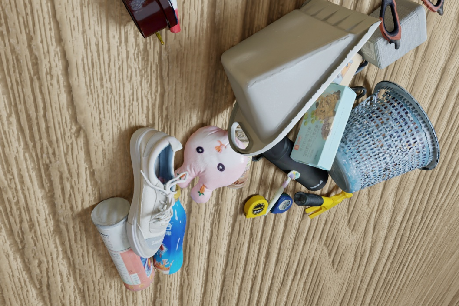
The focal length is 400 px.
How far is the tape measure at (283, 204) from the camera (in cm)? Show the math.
Edge pixels: (288, 194), (274, 213)
Real span parallel to the image plane ≈ 6.0 cm
Apparent span = √((288 - 274)² + (213 - 194)²) = 24 px
Distance = focal length × real span / apparent span = 400 × 6.0 / 24 = 100.0 cm
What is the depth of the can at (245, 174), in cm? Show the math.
Edge pixels: (241, 128), (232, 188)
Real span parallel to the image plane ≈ 12.5 cm
Apparent span = √((241 - 232)² + (188 - 128)²) = 61 px
Distance = focal length × real span / apparent span = 400 × 12.5 / 61 = 82.0 cm
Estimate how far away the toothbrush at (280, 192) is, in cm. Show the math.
Edge pixels: (299, 173), (264, 214)
Real span parallel to the image plane ≈ 12.7 cm
Apparent span = √((299 - 264)² + (214 - 173)²) = 54 px
Distance = focal length × real span / apparent span = 400 × 12.7 / 54 = 94.1 cm
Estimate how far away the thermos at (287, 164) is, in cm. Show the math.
Edge pixels: (272, 146), (326, 182)
Real span parallel to the image plane ≈ 14.7 cm
Apparent span = √((326 - 272)² + (182 - 146)²) = 65 px
Distance = focal length × real span / apparent span = 400 × 14.7 / 65 = 90.5 cm
